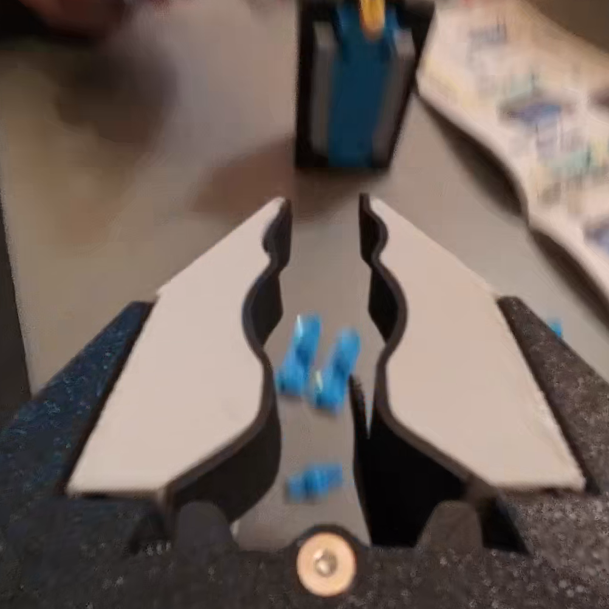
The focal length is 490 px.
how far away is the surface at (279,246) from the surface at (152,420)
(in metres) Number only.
0.057

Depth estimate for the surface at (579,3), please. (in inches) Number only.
13.7

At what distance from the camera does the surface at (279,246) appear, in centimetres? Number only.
12.0

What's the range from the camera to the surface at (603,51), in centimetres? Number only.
32.8

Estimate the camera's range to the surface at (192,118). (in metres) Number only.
0.290

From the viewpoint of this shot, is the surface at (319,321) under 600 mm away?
Yes

